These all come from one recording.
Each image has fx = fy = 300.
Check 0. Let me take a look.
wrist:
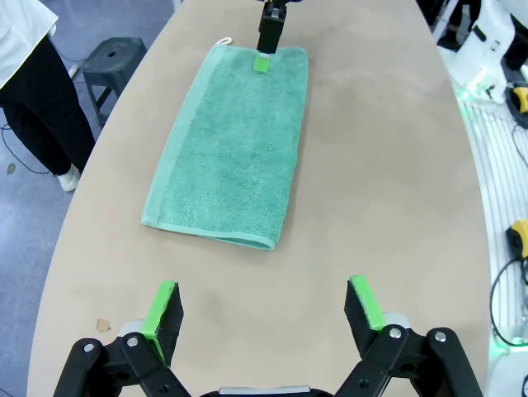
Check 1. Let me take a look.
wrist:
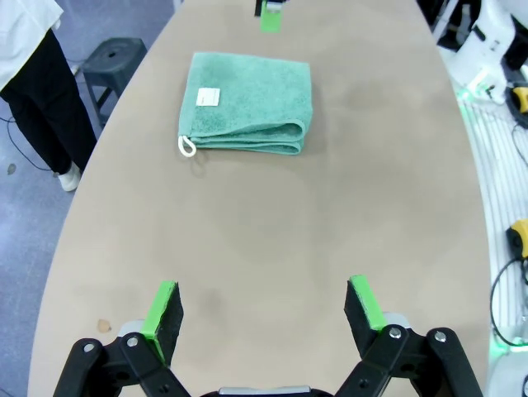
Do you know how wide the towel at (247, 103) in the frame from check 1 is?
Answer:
182 millimeters
